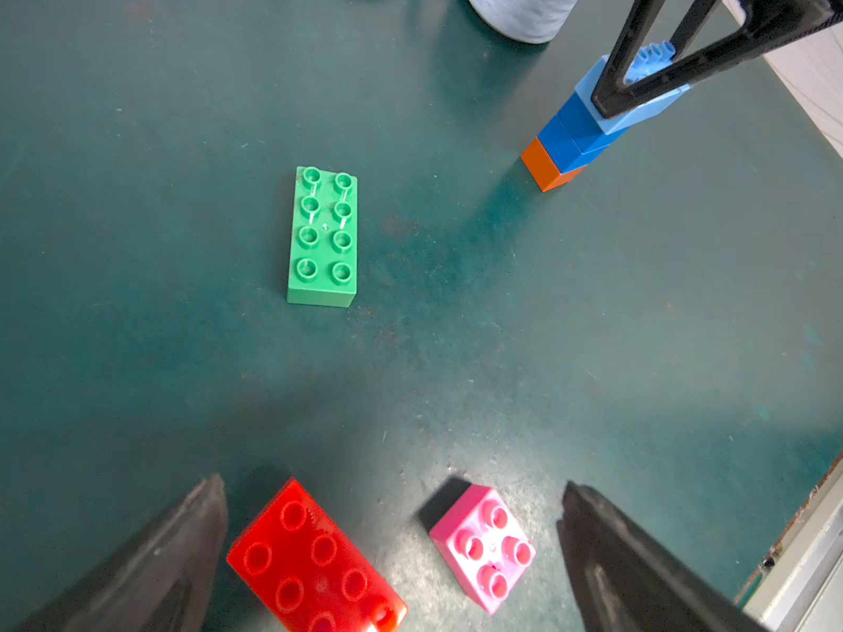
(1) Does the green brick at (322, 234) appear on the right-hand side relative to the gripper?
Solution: No
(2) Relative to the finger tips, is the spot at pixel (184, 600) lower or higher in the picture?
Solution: Lower
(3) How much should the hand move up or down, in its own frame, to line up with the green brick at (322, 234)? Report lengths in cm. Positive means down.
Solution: -4.0
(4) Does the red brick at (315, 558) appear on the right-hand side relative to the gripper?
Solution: No
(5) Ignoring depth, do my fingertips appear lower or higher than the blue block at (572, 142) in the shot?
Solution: Lower
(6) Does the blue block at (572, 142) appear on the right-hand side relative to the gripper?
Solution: Yes
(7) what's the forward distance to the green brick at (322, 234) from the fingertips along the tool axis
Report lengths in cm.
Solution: 10.6
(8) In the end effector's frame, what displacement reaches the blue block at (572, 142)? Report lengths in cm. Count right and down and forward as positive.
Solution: [11.3, -7.4, 18.1]
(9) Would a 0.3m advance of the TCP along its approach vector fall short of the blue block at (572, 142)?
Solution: No
